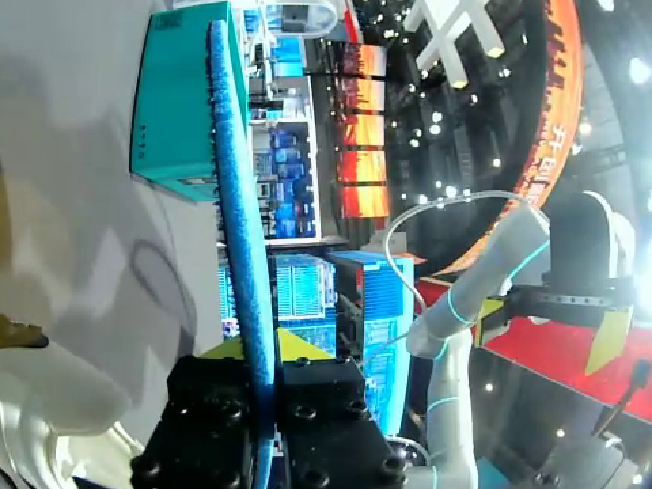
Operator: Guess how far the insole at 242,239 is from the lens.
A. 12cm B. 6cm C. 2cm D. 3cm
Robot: B
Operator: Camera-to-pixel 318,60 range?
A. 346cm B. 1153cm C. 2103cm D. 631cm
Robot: D
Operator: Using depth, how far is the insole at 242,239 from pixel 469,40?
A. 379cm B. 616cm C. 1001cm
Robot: B
